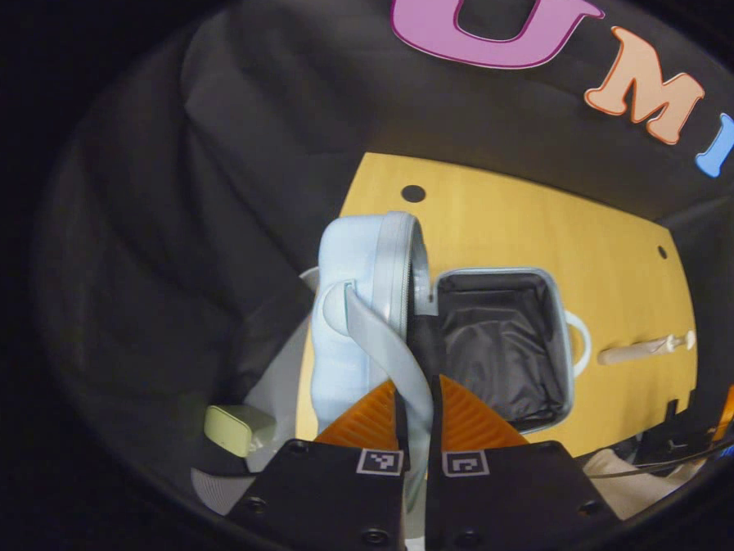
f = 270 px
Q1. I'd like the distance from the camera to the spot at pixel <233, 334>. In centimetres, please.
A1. 82.6 centimetres

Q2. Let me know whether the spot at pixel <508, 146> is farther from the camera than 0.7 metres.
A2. nope

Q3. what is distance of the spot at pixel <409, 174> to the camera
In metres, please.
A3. 0.594 metres

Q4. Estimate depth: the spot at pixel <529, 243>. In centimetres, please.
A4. 48.8 centimetres

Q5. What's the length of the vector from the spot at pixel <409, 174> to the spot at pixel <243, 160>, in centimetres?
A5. 44.7 centimetres

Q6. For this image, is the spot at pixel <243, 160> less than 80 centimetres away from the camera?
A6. yep

